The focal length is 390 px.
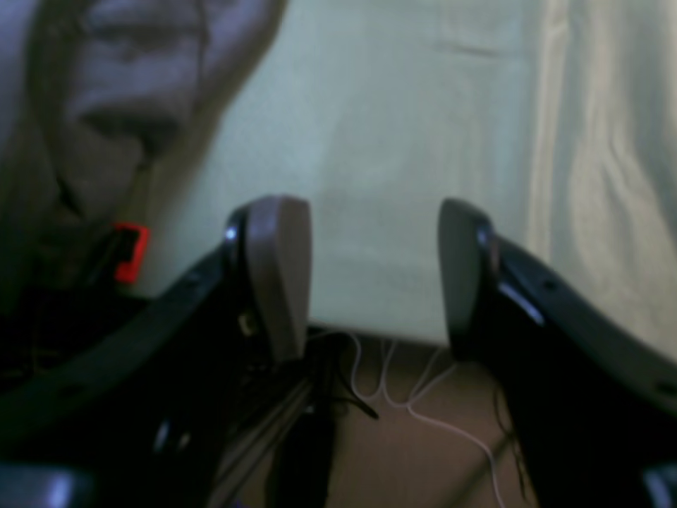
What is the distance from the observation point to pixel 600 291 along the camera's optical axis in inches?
8.11

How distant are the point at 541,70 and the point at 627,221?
4.12 inches

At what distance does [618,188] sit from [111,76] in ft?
0.983

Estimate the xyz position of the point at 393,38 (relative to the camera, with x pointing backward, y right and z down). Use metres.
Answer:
(-0.238, 0.035, -0.134)

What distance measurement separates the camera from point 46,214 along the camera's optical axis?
0.217 metres

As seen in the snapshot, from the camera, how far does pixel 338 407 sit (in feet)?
2.986

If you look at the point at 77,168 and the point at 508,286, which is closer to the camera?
the point at 508,286

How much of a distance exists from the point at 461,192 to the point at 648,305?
12.3cm

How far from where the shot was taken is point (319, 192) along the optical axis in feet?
0.763

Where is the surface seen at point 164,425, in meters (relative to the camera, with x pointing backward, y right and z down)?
(-0.067, -0.029, 0.029)

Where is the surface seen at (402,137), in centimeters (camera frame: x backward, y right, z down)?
(-23.2, 3.9, -7.1)

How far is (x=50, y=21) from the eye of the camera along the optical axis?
0.212m

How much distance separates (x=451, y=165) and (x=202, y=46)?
0.166 m

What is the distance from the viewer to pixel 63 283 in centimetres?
23.6

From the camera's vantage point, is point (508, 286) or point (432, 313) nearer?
point (508, 286)

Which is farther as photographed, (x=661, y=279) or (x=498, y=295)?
(x=661, y=279)

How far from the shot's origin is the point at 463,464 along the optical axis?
34.17 inches

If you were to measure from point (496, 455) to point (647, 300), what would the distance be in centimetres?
81.8

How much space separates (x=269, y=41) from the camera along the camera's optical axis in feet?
0.811

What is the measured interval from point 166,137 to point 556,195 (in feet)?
0.768

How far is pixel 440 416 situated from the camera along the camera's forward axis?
887 mm
